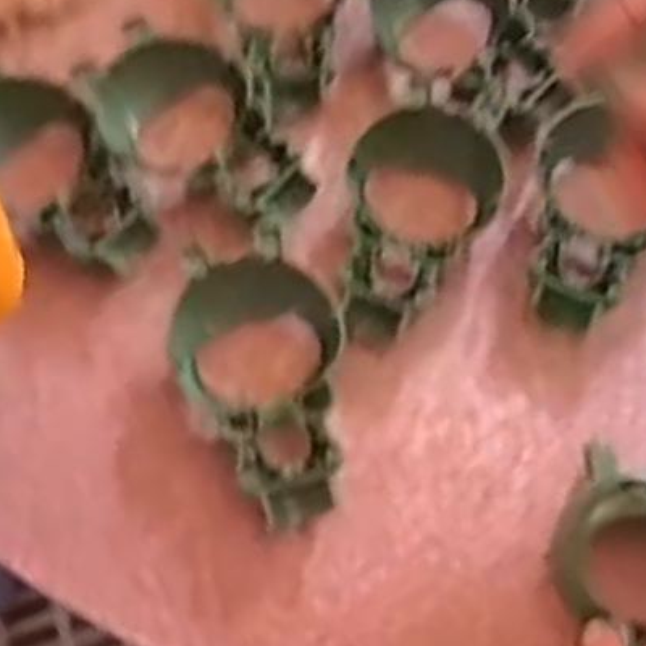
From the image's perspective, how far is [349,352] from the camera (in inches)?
14.93

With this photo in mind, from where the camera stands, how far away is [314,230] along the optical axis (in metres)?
0.40

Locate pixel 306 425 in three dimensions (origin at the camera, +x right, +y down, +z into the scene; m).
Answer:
(-0.006, 0.035, 0.356)

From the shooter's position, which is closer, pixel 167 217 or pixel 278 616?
pixel 278 616

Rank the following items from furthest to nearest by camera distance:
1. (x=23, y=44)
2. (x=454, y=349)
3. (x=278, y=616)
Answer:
(x=23, y=44) > (x=454, y=349) > (x=278, y=616)

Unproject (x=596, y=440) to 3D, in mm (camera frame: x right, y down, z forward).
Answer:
(97, 41, 361)

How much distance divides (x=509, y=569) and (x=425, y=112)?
174mm

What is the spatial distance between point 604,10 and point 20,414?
242 mm

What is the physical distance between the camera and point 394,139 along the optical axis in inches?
15.61

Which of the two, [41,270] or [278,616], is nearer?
[278,616]

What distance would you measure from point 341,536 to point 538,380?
92mm

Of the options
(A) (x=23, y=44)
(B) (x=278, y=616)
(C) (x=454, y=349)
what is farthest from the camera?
(A) (x=23, y=44)

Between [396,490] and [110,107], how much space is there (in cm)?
18.4

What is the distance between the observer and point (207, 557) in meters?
0.35

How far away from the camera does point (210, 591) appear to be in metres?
0.35

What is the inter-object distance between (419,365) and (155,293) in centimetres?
10.4

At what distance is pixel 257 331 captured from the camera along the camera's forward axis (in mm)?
390

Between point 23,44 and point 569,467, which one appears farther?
point 23,44

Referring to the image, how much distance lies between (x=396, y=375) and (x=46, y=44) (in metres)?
0.21

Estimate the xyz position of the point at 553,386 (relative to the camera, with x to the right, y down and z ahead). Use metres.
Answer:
(0.085, 0.023, 0.375)

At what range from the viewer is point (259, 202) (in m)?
0.39

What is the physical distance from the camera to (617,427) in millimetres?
371

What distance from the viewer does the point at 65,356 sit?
38.1 cm
